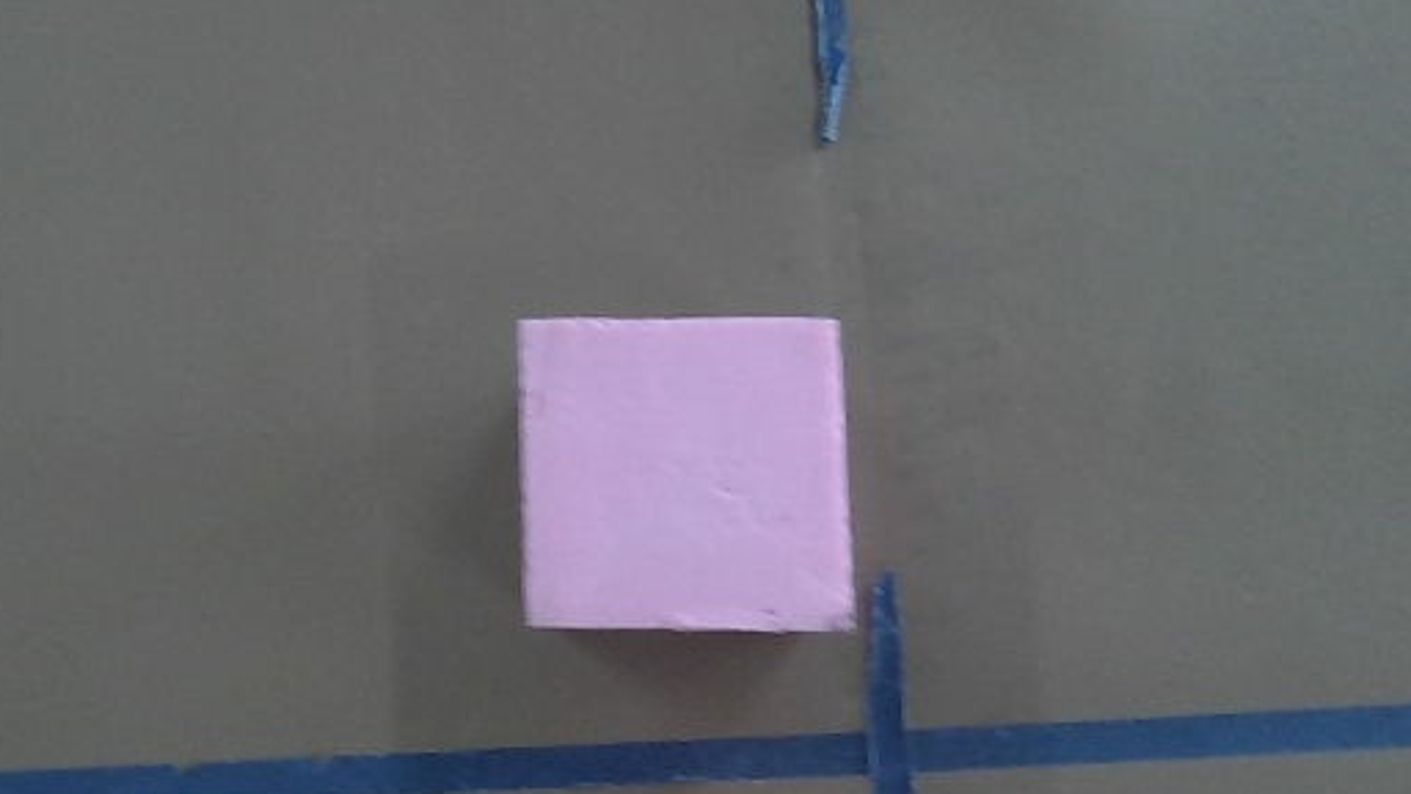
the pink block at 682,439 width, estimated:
62 millimetres.
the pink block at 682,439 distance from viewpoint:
247 millimetres.
